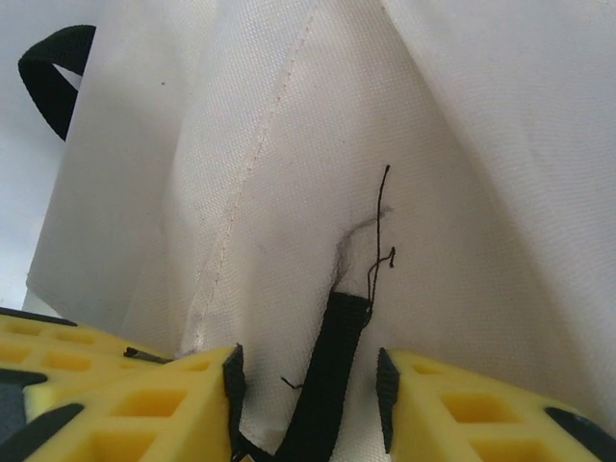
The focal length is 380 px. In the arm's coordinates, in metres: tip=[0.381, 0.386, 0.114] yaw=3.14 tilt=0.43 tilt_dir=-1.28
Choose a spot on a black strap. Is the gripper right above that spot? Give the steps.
Black strap: at (337, 357)
Spot straight below the gripper: (313, 360)
Offset right in the image: about 0.006 m
Offset up in the image: about 0.001 m
Image right, in the arm's axes = (cos(yaw), sin(yaw)) = (cos(3.14), sin(3.14)) = (-1.000, 0.002)
Image up, in the arm's axes = (-sin(yaw), cos(yaw)) = (-0.002, -1.000)
Move = offset right * image right + offset up * image up = 0.006 * (-1.000, 0.002) + 0.001 * (-0.002, -1.000) = (-0.006, -0.001) m
Goal = tip + move = (0.381, 0.386) + (-0.006, -0.001) = (0.375, 0.385) m
Length of the move = sqrt((-0.006)^2 + (-0.001)^2) = 0.006 m
Lined up (within 0.02 m)? 0.006 < 0.02, so yes
